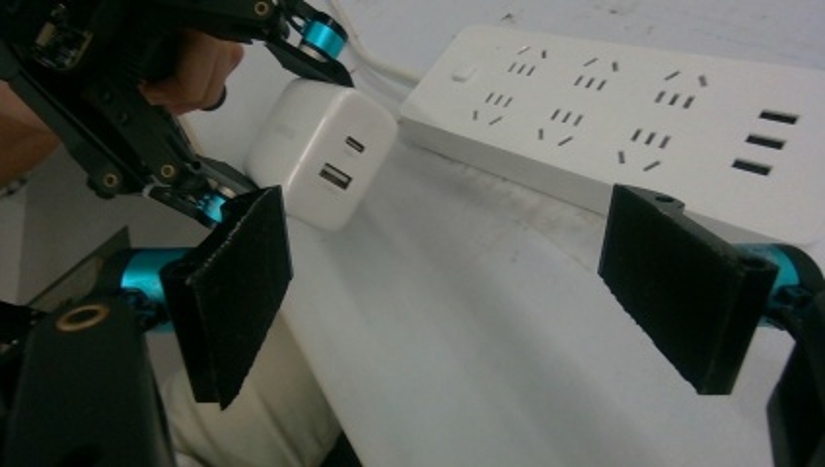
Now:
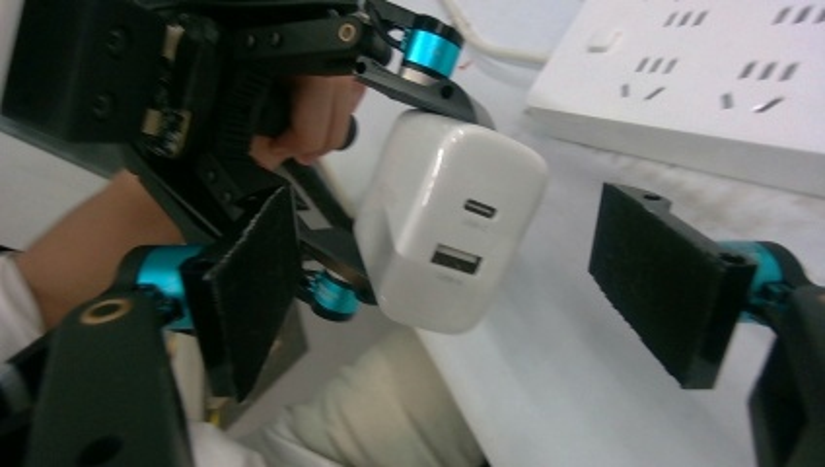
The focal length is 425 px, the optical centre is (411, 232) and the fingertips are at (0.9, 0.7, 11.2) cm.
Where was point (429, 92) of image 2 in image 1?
[321, 66]
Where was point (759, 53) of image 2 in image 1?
[562, 104]
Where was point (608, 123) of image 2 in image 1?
[461, 139]
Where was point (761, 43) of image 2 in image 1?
[564, 97]
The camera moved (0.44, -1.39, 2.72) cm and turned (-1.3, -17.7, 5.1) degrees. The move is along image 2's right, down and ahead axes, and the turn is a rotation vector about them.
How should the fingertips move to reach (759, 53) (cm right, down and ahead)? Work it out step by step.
Same point in image 1: (562, 104)
Lens distortion: small, but the point shifts too little to triangulate reliably
Depth by eye ≈ 16.1 cm
Right of the camera ≈ 13.3 cm
Down from the camera ≈ -6.9 cm
From the fingertips = (right, down, depth) - fingertips = (13.3, -6.9, 16.1) - (0.9, 0.7, 11.2) = (12.4, -7.6, 4.9) cm
Between the fingers? no
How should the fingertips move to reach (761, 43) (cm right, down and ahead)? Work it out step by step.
Same point in image 1: (564, 97)
Lens distortion: small, but the point shifts too little to triangulate reliably
Depth by eye ≈ 16.2 cm
Right of the camera ≈ 13.5 cm
Down from the camera ≈ -7.3 cm
From the fingertips = (right, down, depth) - fingertips = (13.5, -7.3, 16.2) - (0.9, 0.7, 11.2) = (12.6, -8.0, 5.0) cm
Between the fingers? no
